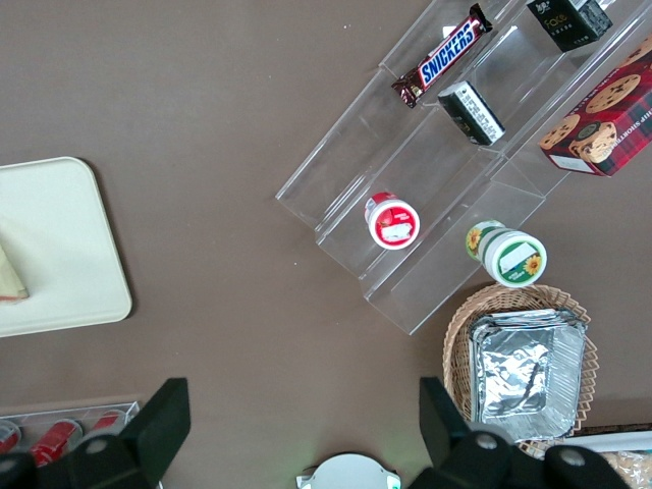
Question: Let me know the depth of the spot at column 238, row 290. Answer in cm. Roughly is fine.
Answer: 62 cm from the camera.

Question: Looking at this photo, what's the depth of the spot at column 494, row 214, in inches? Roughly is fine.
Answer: About 21 in from the camera.

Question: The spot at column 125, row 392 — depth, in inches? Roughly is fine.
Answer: Maybe 26 in.

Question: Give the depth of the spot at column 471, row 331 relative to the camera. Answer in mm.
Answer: Approximately 601 mm.

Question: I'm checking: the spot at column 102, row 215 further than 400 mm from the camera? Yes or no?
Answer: Yes.

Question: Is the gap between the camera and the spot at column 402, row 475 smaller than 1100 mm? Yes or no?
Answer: Yes.

